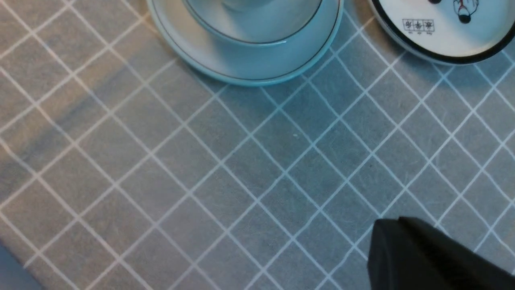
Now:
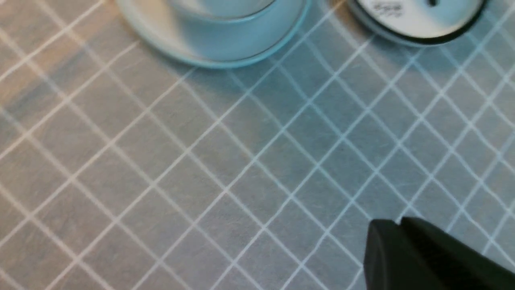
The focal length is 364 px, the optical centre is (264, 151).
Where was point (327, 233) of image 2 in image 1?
[354, 247]
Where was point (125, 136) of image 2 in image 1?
[164, 148]
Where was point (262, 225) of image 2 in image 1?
[291, 236]
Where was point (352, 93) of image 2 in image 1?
[382, 109]
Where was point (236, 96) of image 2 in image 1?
[268, 111]
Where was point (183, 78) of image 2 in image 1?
[218, 94]
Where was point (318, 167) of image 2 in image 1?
[347, 182]
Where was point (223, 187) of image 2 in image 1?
[255, 198]
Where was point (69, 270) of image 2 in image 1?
[112, 268]
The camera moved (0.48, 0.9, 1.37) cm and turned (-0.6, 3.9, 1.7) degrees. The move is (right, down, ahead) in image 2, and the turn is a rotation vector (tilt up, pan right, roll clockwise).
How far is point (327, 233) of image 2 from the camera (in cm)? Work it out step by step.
Match in image 1: (354, 247)
Lens distortion: small
Without the rotation = (354, 247) rotated by (0.6, -3.9, -1.7) degrees = (331, 239)
Parallax in y = 239 - 233 = 6 px, too small to triangulate
Estimated depth ~ 34.3 cm
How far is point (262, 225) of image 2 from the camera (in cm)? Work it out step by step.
Match in image 1: (291, 236)
Lens distortion: small
Without the rotation = (291, 236) rotated by (0.6, -3.9, -1.7) degrees = (269, 231)
Parallax in x = 269 - 262 = 7 px, too small to triangulate
Estimated depth ~ 32.8 cm
